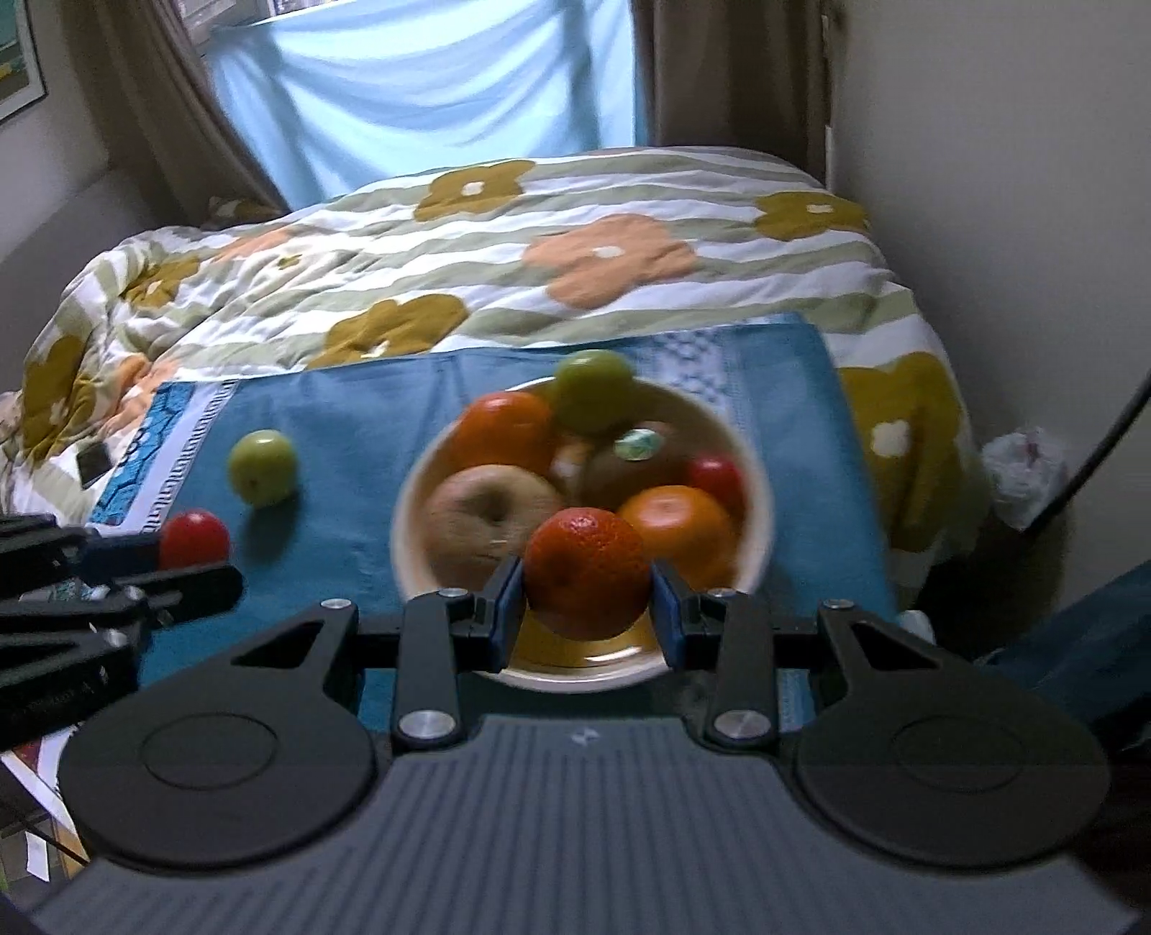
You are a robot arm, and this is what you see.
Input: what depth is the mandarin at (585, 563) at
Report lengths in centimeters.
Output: 12.1 cm
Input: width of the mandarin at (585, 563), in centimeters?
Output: 3.0 cm
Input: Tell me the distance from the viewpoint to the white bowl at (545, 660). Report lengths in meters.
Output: 0.241 m
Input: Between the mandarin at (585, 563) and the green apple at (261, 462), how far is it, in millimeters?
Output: 292 mm
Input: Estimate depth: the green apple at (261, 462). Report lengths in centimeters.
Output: 31.6 cm
